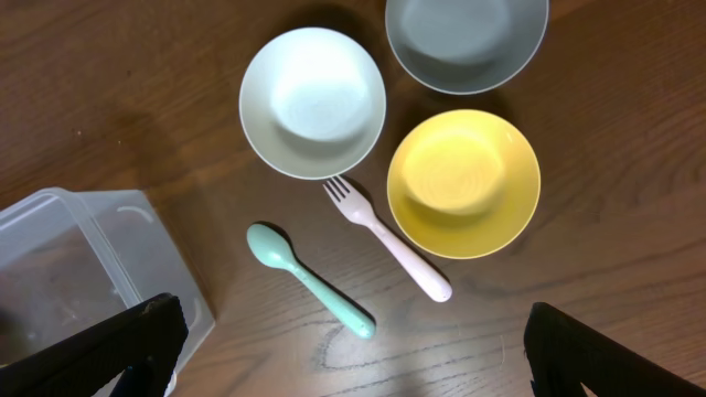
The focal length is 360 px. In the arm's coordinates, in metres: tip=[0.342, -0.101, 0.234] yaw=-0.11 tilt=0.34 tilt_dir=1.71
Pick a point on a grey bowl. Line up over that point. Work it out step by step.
Grey bowl: pixel (464, 42)
Going straight down, the gripper lands at: (374, 210)
Offset right in the image: about 0.077 m
Offset up in the image: about 0.149 m
Image right, in the arm's axes = (cos(yaw), sin(yaw)) = (cos(-0.11), sin(-0.11)) = (0.994, -0.110)
Image up, in the arm's axes = (-sin(yaw), cos(yaw)) = (0.110, 0.994)
Move = offset right * image right + offset up * image up = 0.077 * (0.994, -0.110) + 0.149 * (0.110, 0.994) = (0.093, 0.140) m
Goal = tip + move = (0.342, -0.101) + (0.093, 0.140) = (0.435, 0.039) m
Length of the move = sqrt(0.093^2 + 0.140^2) = 0.168 m
Lined up before moving (within 0.02 m)? 0.168 >= 0.02, so no
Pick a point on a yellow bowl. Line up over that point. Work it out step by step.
Yellow bowl: pixel (464, 167)
Going straight down, the gripper lands at: (374, 210)
Offset right in the image: about 0.081 m
Offset up in the image: about 0.041 m
Image right, in the arm's axes = (cos(yaw), sin(yaw)) = (cos(-0.11), sin(-0.11)) = (0.994, -0.110)
Image up, in the arm's axes = (-sin(yaw), cos(yaw)) = (0.110, 0.994)
Move = offset right * image right + offset up * image up = 0.081 * (0.994, -0.110) + 0.041 * (0.110, 0.994) = (0.085, 0.032) m
Goal = tip + move = (0.342, -0.101) + (0.085, 0.032) = (0.427, -0.069) m
Length of the move = sqrt(0.085^2 + 0.032^2) = 0.091 m
Lined up before moving (within 0.02 m)? 0.091 >= 0.02, so no
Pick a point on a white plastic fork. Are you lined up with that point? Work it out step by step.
White plastic fork: pixel (351, 203)
Going straight down, the gripper lands at: (374, 210)
Offset right in the image: about -0.021 m
Offset up in the image: about 0.007 m
Image right, in the arm's axes = (cos(yaw), sin(yaw)) = (cos(-0.11), sin(-0.11)) = (0.994, -0.110)
Image up, in the arm's axes = (-sin(yaw), cos(yaw)) = (0.110, 0.994)
Move = offset right * image right + offset up * image up = -0.021 * (0.994, -0.110) + 0.007 * (0.110, 0.994) = (-0.020, 0.009) m
Goal = tip + move = (0.342, -0.101) + (-0.020, 0.009) = (0.322, -0.092) m
Length of the move = sqrt((-0.020)^2 + 0.009^2) = 0.022 m
Lined up (within 0.02 m)? 0.022 >= 0.02, so no
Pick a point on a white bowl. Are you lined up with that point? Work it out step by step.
White bowl: pixel (312, 88)
Going straight down, the gripper lands at: (374, 210)
Offset right in the image: about -0.058 m
Offset up in the image: about 0.111 m
Image right, in the arm's axes = (cos(yaw), sin(yaw)) = (cos(-0.11), sin(-0.11)) = (0.994, -0.110)
Image up, in the arm's axes = (-sin(yaw), cos(yaw)) = (0.110, 0.994)
Move = offset right * image right + offset up * image up = -0.058 * (0.994, -0.110) + 0.111 * (0.110, 0.994) = (-0.045, 0.117) m
Goal = tip + move = (0.342, -0.101) + (-0.045, 0.117) = (0.297, 0.016) m
Length of the move = sqrt((-0.045)^2 + 0.117^2) = 0.125 m
Lined up (within 0.02 m)? 0.125 >= 0.02, so no
